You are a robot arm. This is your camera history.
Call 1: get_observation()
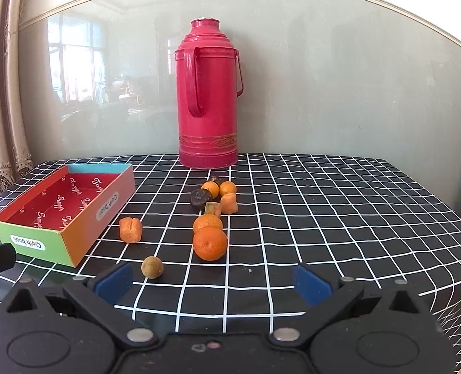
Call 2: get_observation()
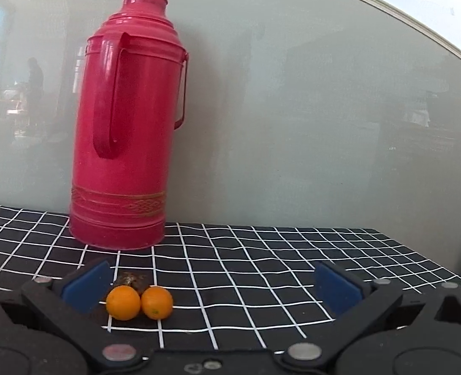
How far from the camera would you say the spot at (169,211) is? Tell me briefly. The spot at (169,211) sits 0.547 m from the camera.
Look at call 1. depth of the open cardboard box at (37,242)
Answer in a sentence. The open cardboard box at (37,242) appears at a camera distance of 0.239 m.
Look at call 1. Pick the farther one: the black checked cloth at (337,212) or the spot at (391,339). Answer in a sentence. Of the pair the black checked cloth at (337,212) and the spot at (391,339), the one farther out is the black checked cloth at (337,212).
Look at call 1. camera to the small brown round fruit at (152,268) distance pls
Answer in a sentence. Along the camera's viewing axis, the small brown round fruit at (152,268) is 0.243 m out.
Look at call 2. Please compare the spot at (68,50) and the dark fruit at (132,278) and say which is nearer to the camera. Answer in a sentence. Comparing the spot at (68,50) with the dark fruit at (132,278), the nearer to the camera is the dark fruit at (132,278).
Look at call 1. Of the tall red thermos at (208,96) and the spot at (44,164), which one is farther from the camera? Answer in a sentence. Of the spot at (44,164) and the tall red thermos at (208,96), the one with the larger depth is the spot at (44,164).
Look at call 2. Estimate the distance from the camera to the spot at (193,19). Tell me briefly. The depth of the spot at (193,19) is 0.492 m.
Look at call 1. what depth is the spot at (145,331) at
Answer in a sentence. The range from the camera to the spot at (145,331) is 0.053 m.
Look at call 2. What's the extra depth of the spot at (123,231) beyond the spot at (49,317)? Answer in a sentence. Measured from the camera, the spot at (123,231) sits behind the spot at (49,317) by 0.328 m.
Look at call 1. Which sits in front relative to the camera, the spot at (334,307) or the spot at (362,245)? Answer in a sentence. Of the spot at (334,307) and the spot at (362,245), the one in front from the camera's view is the spot at (334,307).
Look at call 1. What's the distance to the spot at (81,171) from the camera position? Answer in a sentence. Along the camera's viewing axis, the spot at (81,171) is 0.445 m out.
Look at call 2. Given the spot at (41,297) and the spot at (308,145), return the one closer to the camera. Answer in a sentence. Between the spot at (308,145) and the spot at (41,297), the nearer to the camera turns out to be the spot at (41,297).
